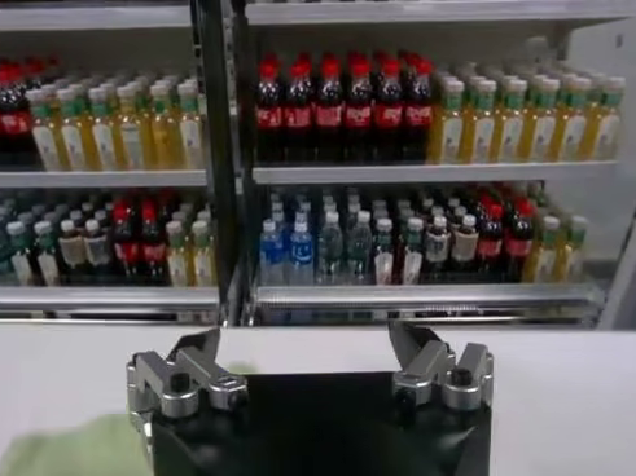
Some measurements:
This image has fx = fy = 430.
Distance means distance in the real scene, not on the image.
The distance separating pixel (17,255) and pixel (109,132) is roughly 467 millimetres.
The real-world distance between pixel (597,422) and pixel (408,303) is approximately 852 millimetres.
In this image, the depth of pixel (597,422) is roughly 304 millimetres.
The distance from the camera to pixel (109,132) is 1051 millimetres.
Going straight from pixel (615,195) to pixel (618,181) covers 44 millimetres.
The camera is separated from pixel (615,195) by 1204 millimetres.
